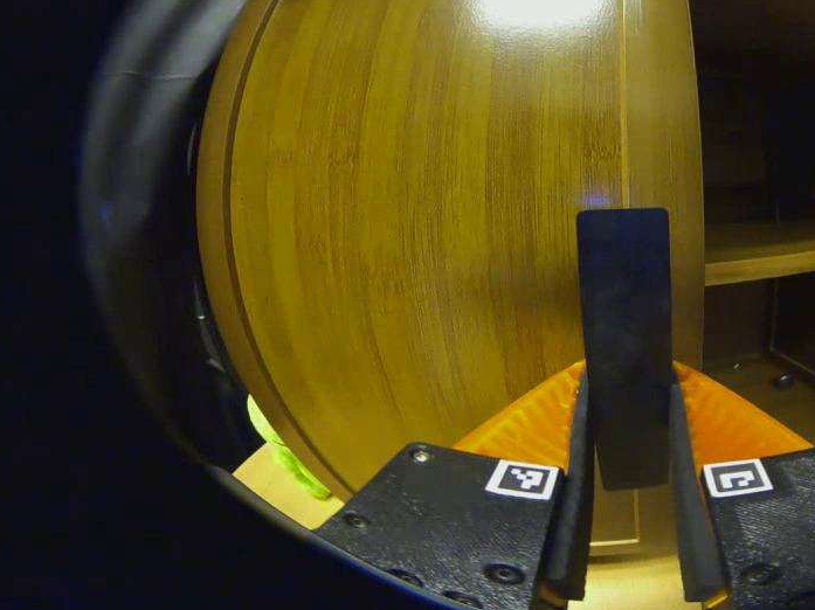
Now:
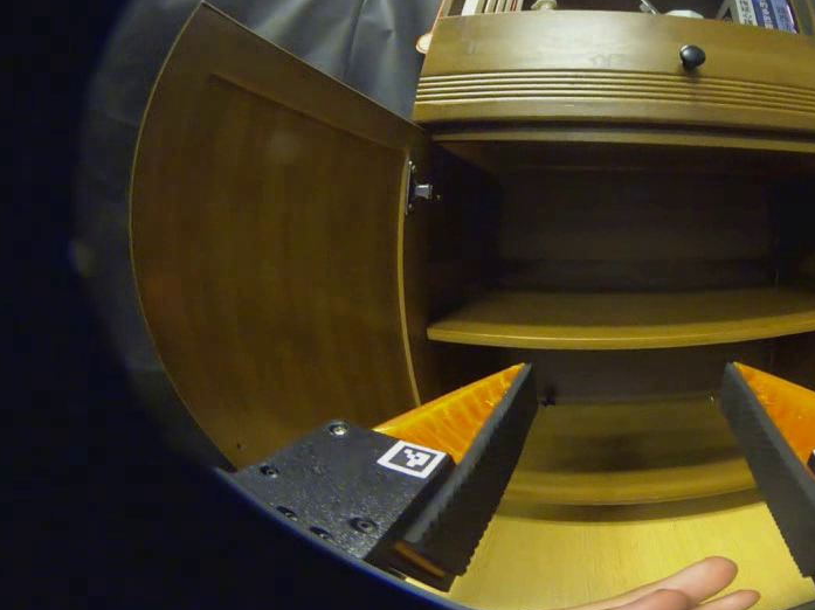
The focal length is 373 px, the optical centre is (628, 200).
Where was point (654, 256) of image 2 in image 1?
hidden
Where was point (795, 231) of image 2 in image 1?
[804, 150]
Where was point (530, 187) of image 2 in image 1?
hidden
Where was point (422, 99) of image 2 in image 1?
out of view
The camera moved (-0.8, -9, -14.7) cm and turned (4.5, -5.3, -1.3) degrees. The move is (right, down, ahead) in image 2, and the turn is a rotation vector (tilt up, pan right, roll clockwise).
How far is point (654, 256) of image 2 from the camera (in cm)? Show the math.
Same point in image 1: hidden, so can't triangulate
Depth by eye ≈ 62.7 cm
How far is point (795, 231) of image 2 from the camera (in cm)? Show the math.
Same point in image 1: (804, 150)
Lens distortion: too large to triangulate
Depth by eye ≈ 55.1 cm
